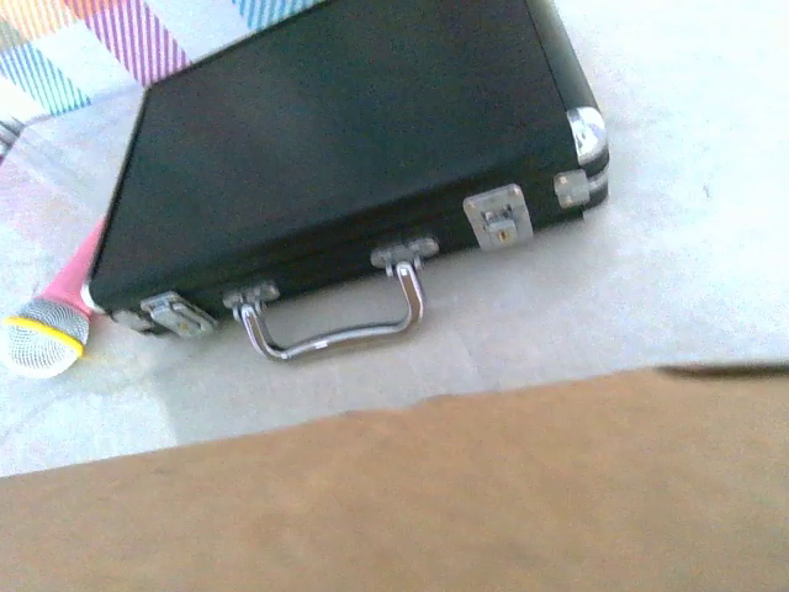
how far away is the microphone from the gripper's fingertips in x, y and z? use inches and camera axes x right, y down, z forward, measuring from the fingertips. [-9.3, -0.3, 9.2]
